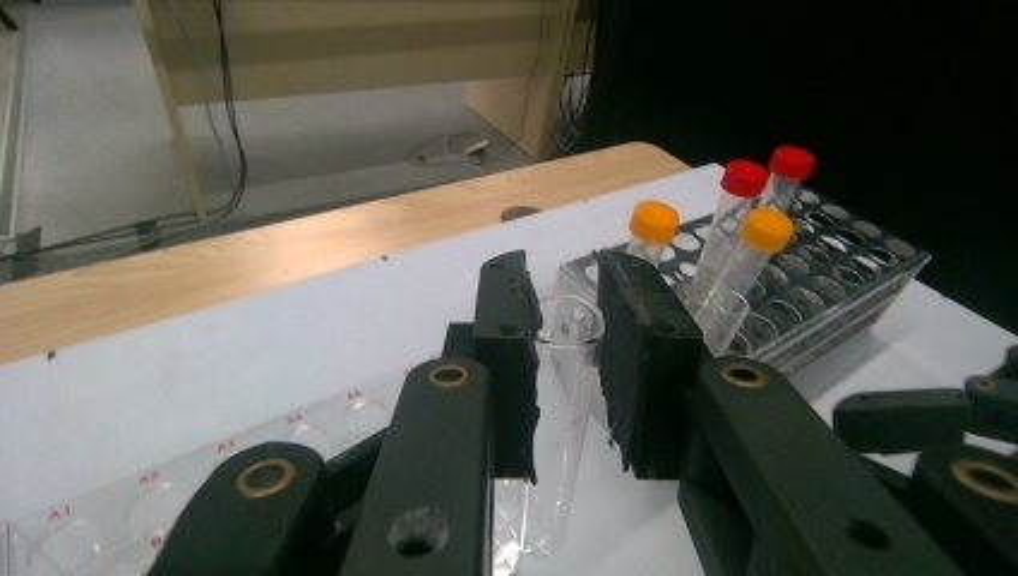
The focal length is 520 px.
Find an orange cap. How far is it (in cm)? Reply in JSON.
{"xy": [656, 217], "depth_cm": 23.4}
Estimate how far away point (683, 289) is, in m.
0.28
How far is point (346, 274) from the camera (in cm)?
36.7
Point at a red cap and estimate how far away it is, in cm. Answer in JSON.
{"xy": [743, 178], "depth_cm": 26.1}
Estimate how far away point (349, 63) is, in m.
1.42
